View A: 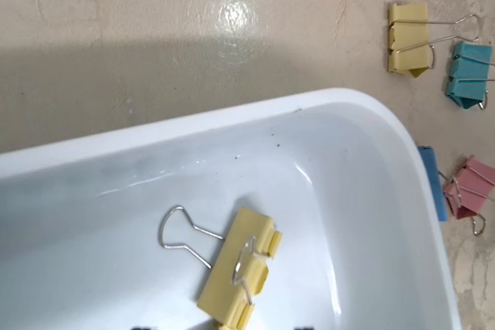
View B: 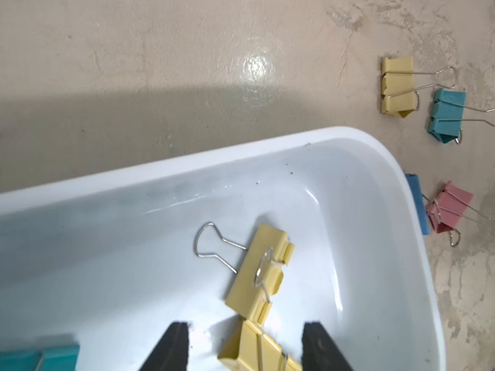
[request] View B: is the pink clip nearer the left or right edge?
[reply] right
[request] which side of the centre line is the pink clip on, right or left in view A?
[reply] right
